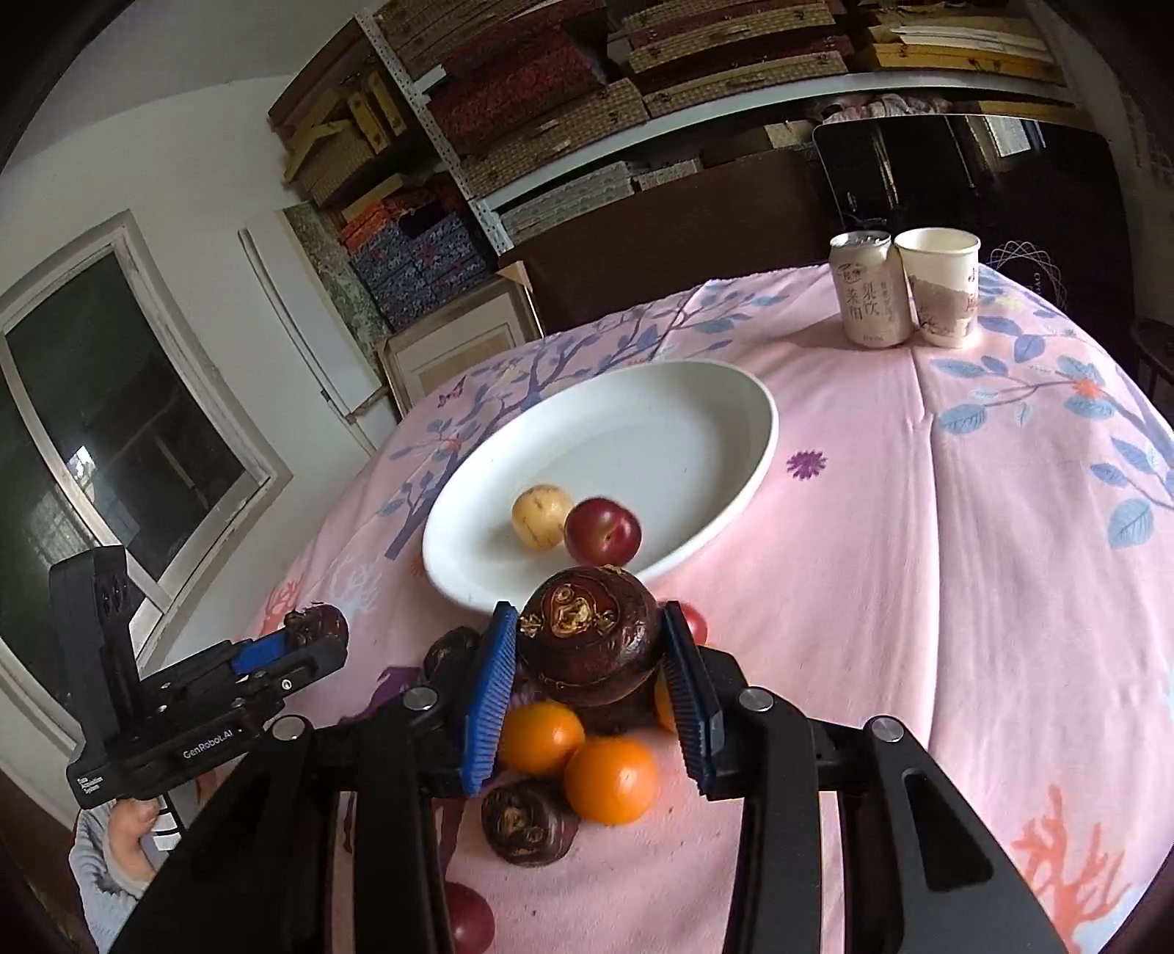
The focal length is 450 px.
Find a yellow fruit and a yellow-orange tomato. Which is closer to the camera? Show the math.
Yellow fruit: at (540, 511), depth ≈ 27.6 cm
Yellow-orange tomato: at (609, 780), depth ≈ 14.2 cm
Comparison: 14.2 < 27.6
Closer: yellow-orange tomato
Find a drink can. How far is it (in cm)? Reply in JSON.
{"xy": [866, 263], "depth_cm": 26.2}
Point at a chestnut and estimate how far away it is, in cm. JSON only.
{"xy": [527, 820], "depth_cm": 14.7}
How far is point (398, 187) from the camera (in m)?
1.213
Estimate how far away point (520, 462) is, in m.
0.389
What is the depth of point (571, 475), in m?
0.351
